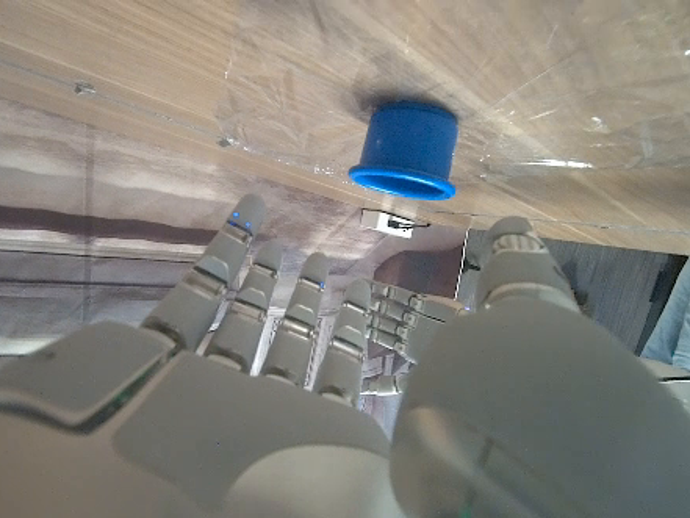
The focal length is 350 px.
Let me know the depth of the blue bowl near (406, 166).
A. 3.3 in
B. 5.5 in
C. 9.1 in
C. 9.1 in
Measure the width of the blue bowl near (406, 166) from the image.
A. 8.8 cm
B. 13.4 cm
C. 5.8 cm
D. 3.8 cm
C. 5.8 cm
